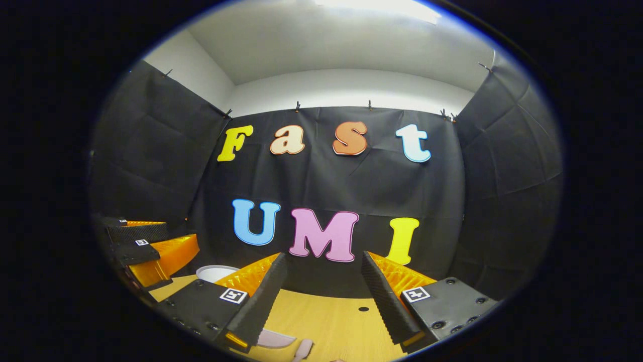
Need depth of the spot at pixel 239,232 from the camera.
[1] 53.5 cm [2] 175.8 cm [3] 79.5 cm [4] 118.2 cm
3
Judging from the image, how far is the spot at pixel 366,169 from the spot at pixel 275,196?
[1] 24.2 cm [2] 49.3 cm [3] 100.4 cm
2
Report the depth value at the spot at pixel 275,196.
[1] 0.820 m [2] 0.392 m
1
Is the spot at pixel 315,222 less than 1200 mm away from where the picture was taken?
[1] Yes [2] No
1
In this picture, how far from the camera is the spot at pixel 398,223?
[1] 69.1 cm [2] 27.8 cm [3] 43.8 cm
1
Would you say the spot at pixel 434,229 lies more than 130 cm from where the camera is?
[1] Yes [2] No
2
